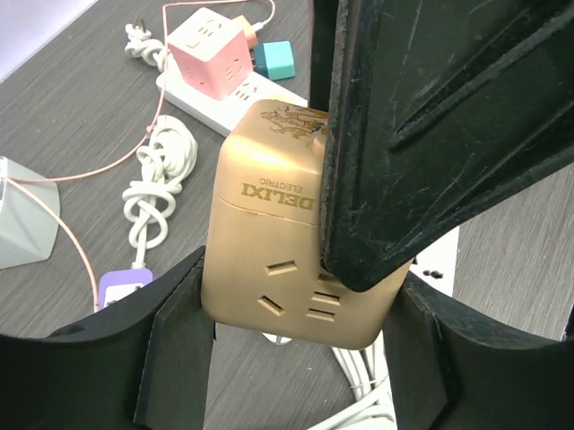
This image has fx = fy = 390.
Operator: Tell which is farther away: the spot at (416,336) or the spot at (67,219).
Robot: the spot at (67,219)
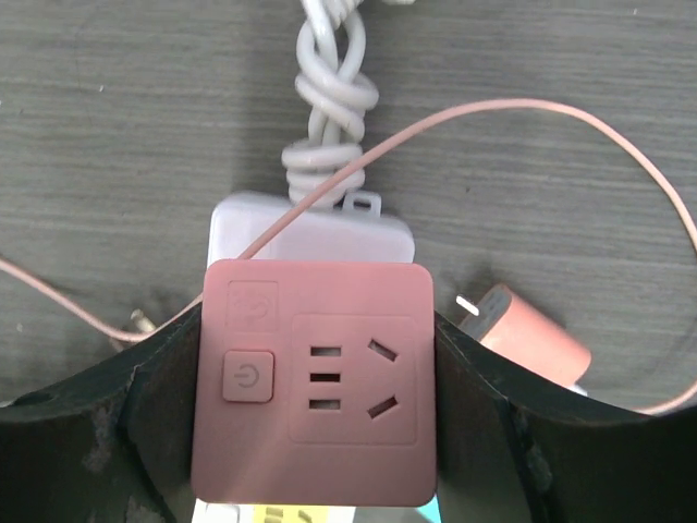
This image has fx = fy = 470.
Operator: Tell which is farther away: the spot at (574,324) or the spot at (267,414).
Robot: the spot at (574,324)
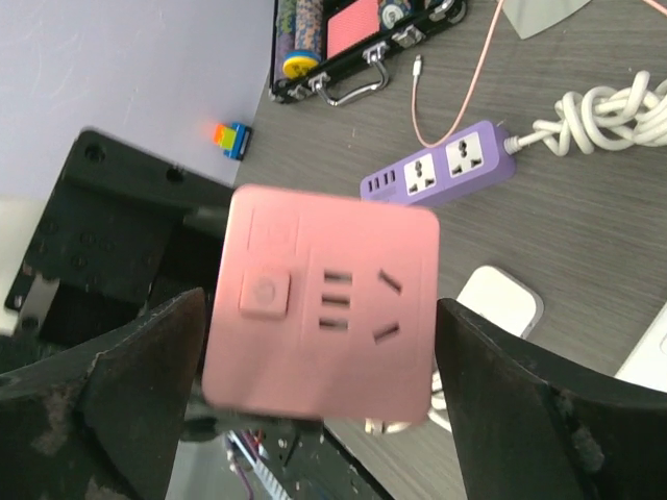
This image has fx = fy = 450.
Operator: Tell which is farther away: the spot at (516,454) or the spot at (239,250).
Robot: the spot at (239,250)
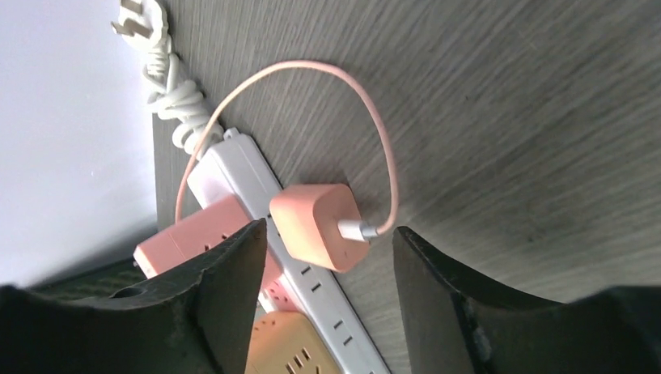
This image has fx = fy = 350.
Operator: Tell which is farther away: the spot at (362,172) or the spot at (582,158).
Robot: the spot at (362,172)
